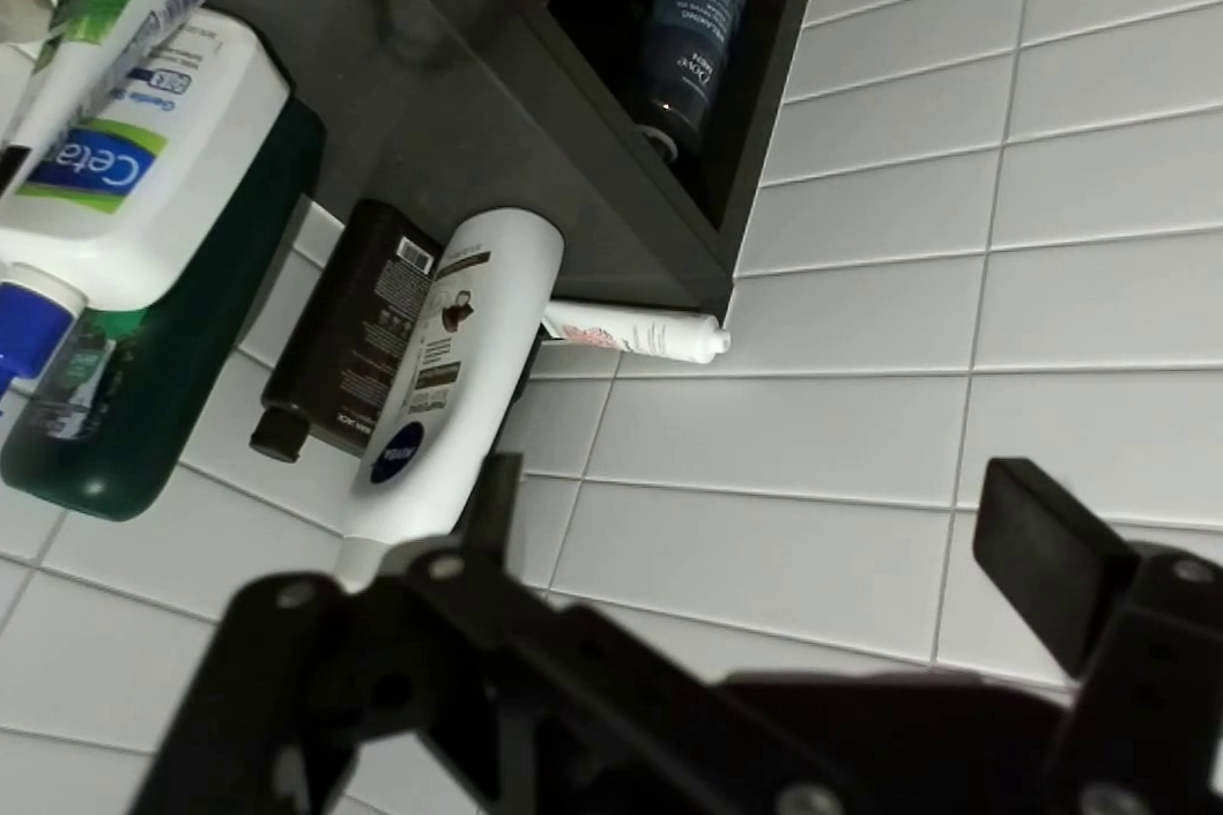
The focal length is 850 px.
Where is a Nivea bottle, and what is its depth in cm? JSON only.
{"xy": [458, 364], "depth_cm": 44.1}
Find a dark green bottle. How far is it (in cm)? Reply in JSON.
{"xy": [170, 377], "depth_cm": 38.1}
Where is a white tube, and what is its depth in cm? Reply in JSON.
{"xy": [654, 332], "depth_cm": 51.7}
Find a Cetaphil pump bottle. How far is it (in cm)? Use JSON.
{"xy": [198, 156], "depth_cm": 36.6}
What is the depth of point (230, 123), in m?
0.379
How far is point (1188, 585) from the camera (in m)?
0.112
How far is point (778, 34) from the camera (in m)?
0.616
